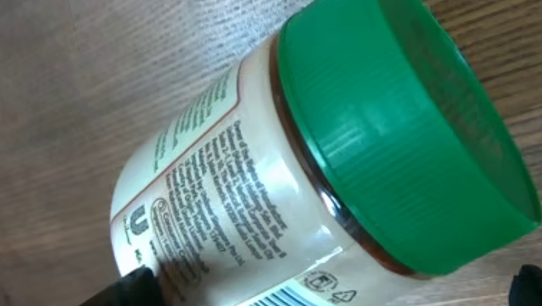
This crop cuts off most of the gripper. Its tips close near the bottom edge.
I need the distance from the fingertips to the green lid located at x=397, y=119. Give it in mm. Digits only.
43
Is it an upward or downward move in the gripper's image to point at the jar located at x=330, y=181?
up
